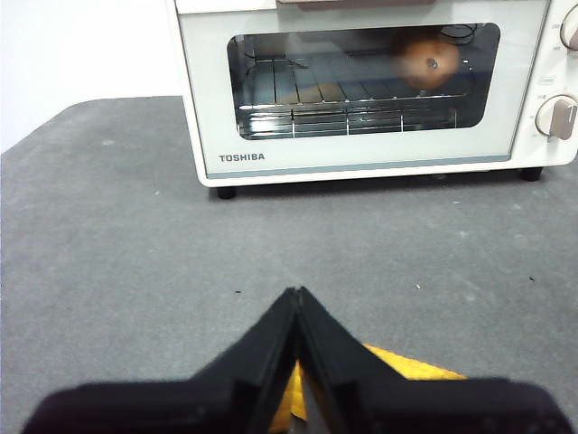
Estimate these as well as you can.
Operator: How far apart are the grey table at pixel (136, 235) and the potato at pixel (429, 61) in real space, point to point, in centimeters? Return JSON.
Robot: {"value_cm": 29.5}
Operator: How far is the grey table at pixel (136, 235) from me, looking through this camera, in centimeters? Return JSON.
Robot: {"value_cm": 37.1}
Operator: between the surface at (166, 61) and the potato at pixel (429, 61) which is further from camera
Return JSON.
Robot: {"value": "surface at (166, 61)"}
